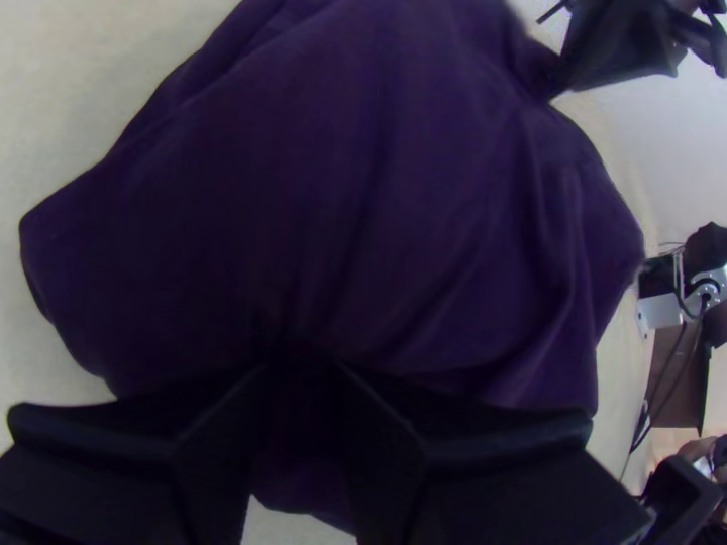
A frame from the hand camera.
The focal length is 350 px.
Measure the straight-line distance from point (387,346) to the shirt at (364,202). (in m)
I get 0.045 metres.
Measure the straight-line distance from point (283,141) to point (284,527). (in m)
I get 0.120 metres.
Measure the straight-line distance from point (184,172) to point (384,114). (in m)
I get 0.070 metres.
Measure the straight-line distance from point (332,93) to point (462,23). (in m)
I get 0.116 metres.
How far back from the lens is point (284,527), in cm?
Around 8.6 centimetres.
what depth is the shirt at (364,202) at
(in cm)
Its depth is about 10.6 centimetres.
